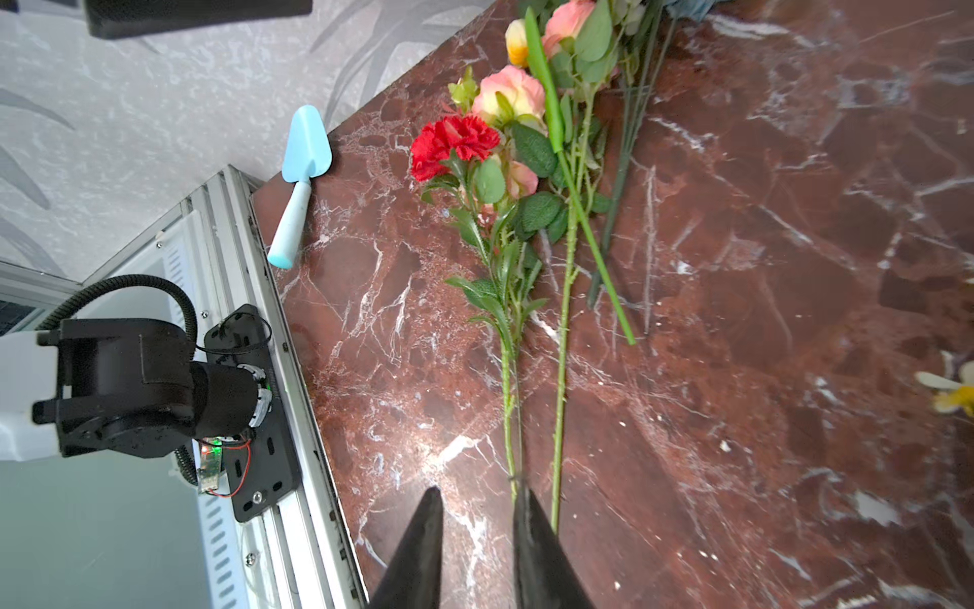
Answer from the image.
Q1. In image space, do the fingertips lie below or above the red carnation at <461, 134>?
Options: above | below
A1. below

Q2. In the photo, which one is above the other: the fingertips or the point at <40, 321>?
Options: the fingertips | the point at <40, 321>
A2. the point at <40, 321>

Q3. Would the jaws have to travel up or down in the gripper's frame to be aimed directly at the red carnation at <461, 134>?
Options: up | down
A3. up

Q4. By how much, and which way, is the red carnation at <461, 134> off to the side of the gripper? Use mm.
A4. left by 13 mm

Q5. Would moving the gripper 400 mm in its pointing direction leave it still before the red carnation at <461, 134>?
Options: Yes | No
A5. No

